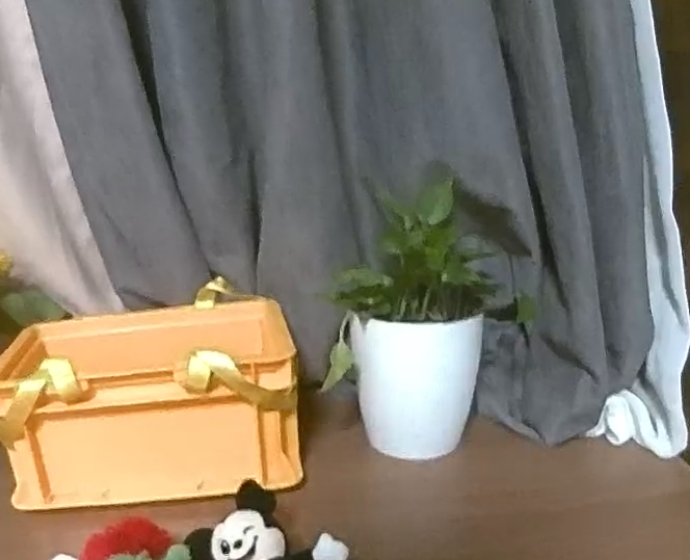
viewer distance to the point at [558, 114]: 57.4 cm
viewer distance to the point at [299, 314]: 73.9 cm
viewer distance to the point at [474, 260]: 71.8 cm
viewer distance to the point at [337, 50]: 70.8 cm
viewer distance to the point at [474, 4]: 60.8 cm
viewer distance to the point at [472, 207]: 68.3 cm
